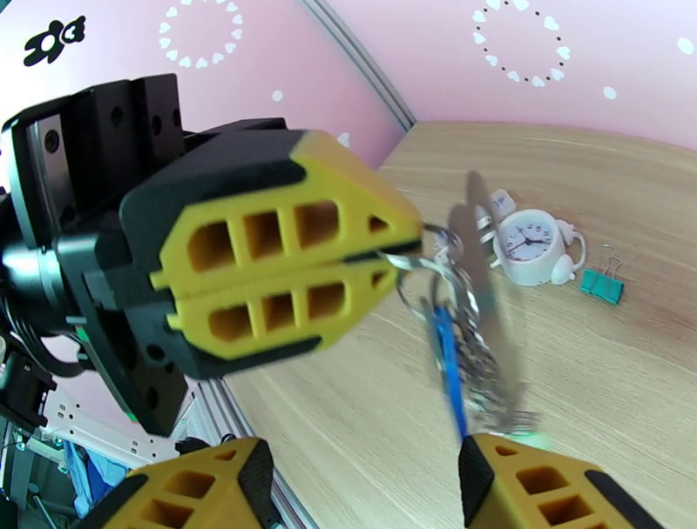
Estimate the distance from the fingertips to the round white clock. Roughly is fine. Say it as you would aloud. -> Thirty-eight centimetres
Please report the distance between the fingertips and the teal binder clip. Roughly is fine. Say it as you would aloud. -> Thirty-five centimetres
